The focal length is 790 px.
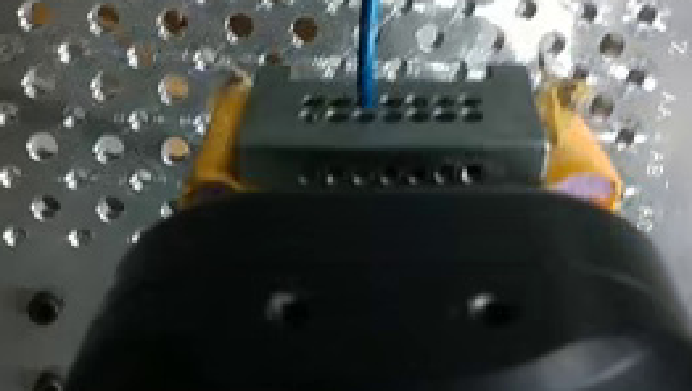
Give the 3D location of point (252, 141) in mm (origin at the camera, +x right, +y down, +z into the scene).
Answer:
(-13, -8, 112)

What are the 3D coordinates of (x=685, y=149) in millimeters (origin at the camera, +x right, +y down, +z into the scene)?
(117, -16, 271)

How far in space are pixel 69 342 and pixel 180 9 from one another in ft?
0.392

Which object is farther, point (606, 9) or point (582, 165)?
point (606, 9)

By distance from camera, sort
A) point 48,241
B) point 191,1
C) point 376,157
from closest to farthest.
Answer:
point 376,157 < point 191,1 < point 48,241

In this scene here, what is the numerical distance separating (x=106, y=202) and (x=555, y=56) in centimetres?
15.4

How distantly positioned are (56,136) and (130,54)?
0.116 feet

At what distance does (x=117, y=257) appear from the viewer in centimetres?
26.6

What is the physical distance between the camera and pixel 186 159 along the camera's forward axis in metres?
0.257

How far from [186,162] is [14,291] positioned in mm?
72

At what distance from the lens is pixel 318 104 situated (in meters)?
0.119

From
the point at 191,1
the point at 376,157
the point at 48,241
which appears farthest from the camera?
the point at 48,241

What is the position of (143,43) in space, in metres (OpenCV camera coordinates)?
(-0.062, -0.047, 0.243)

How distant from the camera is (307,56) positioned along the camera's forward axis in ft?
0.819

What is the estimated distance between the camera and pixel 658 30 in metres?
0.256

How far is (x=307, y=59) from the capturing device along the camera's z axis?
25.0 centimetres

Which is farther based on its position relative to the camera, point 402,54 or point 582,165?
point 402,54

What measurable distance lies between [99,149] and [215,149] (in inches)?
5.86

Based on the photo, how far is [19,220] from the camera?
10.16 inches

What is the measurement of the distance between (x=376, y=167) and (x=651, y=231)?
0.652 feet

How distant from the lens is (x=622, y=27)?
0.255m

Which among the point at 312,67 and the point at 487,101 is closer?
the point at 487,101

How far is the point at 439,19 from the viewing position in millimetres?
249
